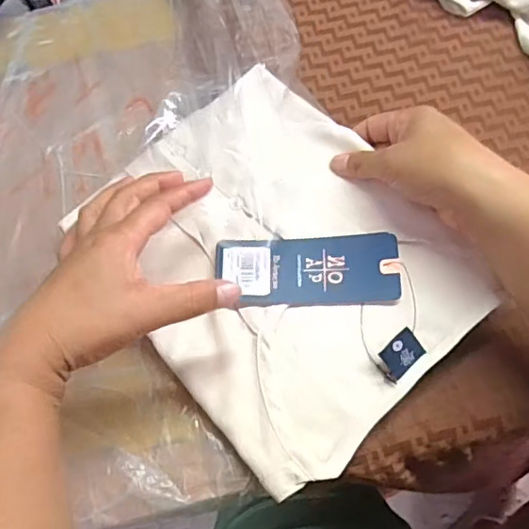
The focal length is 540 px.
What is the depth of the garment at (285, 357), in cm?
36.9
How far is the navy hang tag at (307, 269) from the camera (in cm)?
36.4
